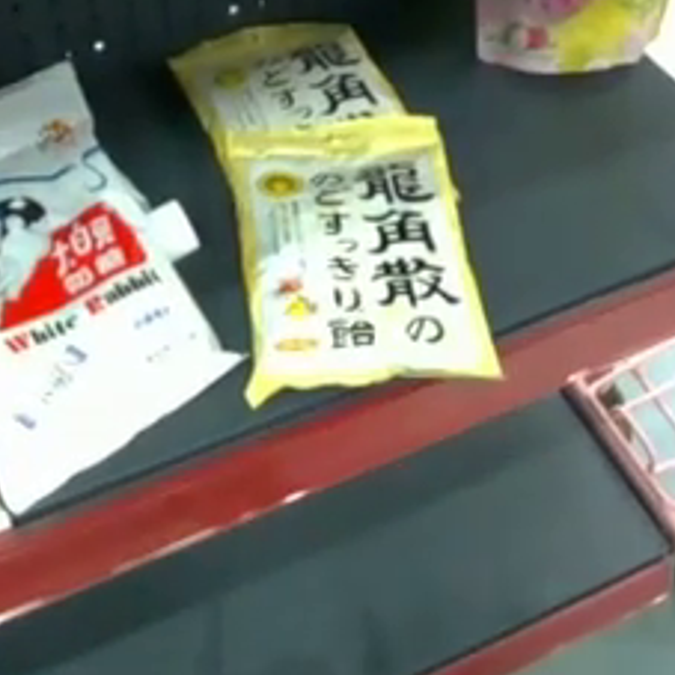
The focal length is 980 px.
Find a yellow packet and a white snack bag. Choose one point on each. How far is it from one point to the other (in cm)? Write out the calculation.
Yellow packet: at (358, 275), depth: about 53.0 cm
White snack bag: at (72, 325), depth: about 49.5 cm
Offset in the image plane: about 15.0 cm
Depth offset = 53.0 - 49.5 = 3.5 cm
Total distance = sqrt(offset in the image plane^2 + depth offset^2) = sqrt(15.0^2 + 3.5^2) = 15.4 cm
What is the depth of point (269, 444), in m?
0.493
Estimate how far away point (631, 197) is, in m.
0.605
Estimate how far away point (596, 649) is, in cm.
90.7
